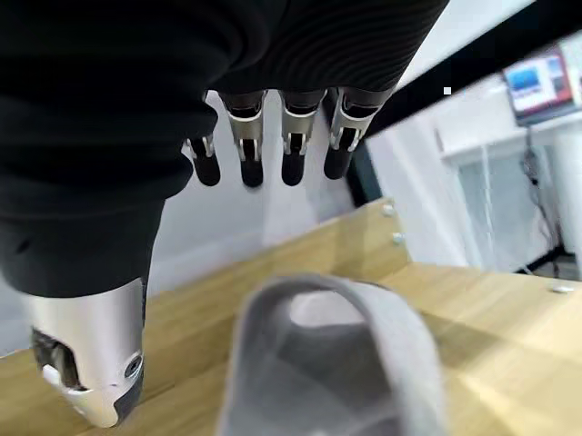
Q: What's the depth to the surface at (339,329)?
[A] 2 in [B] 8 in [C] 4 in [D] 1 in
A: C
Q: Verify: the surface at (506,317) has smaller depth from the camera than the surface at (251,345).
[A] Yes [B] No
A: B
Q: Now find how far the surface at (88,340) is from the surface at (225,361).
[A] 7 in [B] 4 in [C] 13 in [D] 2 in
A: B
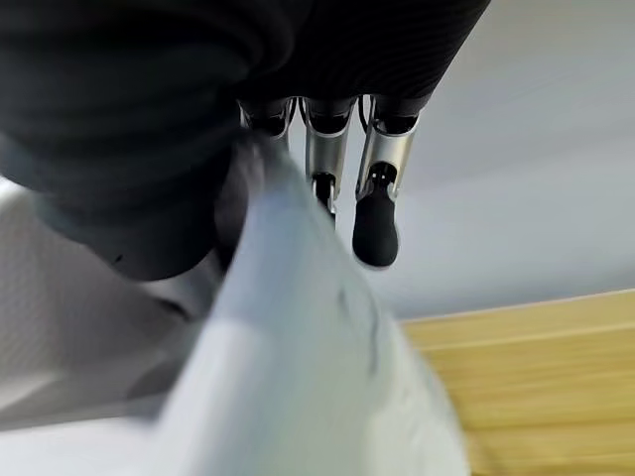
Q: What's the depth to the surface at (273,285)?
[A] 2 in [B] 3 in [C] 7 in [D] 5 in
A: A
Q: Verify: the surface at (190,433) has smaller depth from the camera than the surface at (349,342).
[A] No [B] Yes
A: B
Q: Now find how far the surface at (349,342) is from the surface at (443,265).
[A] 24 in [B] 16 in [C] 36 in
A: B
